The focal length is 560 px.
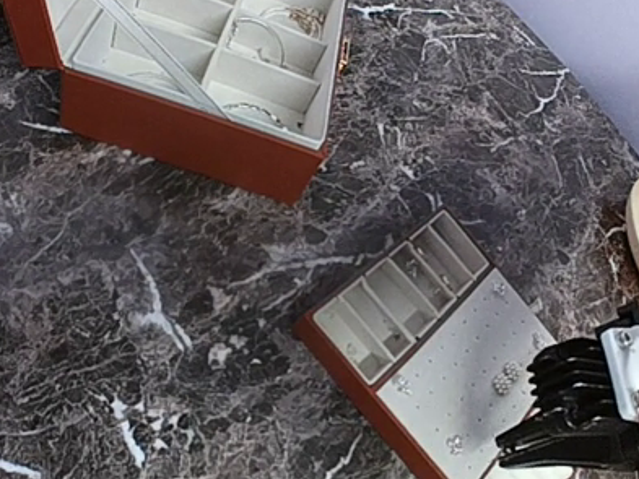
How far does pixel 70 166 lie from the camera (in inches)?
13.23

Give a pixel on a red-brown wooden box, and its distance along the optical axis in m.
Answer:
[184,137], 0.342 m

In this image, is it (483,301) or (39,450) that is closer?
(39,450)

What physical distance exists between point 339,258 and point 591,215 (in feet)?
1.02

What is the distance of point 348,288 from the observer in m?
0.35

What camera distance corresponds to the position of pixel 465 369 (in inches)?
13.79

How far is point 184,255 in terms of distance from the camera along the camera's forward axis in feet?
1.11

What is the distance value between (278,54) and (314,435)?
290mm

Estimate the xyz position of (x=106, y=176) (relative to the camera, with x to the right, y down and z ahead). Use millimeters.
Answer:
(-138, -42, 344)

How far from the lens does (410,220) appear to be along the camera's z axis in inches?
16.76

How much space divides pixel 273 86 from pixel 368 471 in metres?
0.28

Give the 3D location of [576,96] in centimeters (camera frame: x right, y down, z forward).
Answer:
(33.1, -18.2, 65.1)

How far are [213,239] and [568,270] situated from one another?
12.62 inches

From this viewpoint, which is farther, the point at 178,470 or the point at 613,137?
the point at 613,137

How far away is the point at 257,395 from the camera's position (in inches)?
12.35

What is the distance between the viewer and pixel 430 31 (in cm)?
58.1

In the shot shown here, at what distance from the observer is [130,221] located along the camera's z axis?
13.20 inches
